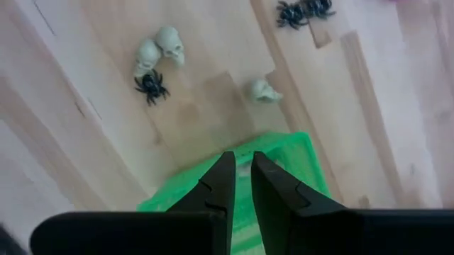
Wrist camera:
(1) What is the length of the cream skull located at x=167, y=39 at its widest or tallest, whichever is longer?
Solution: 3.4 cm
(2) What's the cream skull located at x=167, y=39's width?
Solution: 1.8 cm
